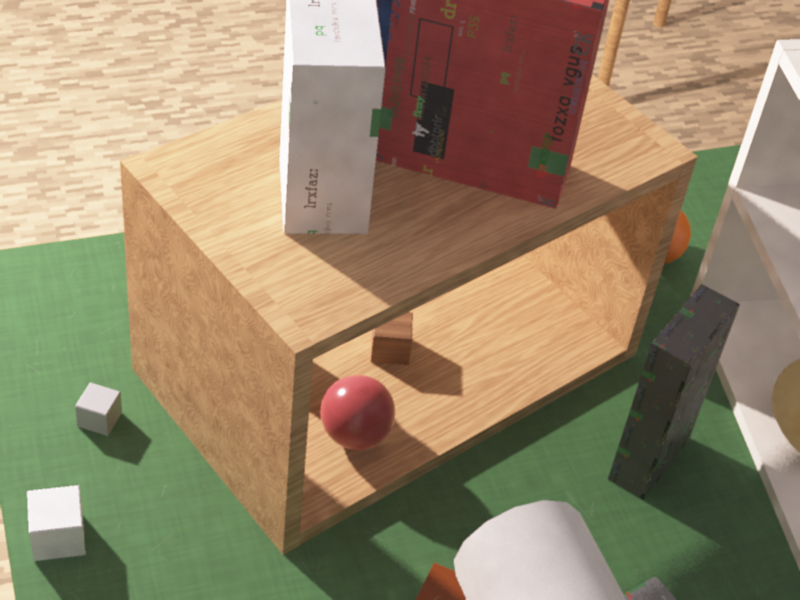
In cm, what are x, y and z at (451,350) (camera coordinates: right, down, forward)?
(5.0, 4.9, 139.4)

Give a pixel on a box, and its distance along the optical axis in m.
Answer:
[330,115], 1.056 m

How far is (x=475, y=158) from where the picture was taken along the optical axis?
3.856ft

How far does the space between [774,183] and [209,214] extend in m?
0.554

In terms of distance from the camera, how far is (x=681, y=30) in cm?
335.4

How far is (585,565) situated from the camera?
676mm

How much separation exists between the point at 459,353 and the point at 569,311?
13.1 cm

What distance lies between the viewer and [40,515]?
1188 mm

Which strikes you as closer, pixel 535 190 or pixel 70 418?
pixel 535 190

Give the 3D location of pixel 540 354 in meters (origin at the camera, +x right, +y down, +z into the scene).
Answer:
(0.136, 0.053, 1.401)

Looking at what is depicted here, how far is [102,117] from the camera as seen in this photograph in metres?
2.942

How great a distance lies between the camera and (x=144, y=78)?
3.044 m

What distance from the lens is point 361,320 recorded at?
1.080 meters

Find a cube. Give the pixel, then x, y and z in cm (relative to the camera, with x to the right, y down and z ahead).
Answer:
(393,341), at (-0.6, 3.9, 135.1)

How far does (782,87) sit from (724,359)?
11.28 inches

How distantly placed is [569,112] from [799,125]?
0.308m

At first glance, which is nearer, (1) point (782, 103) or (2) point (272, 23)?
(1) point (782, 103)

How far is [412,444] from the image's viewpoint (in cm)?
130.9

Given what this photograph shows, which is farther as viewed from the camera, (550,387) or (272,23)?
(272,23)
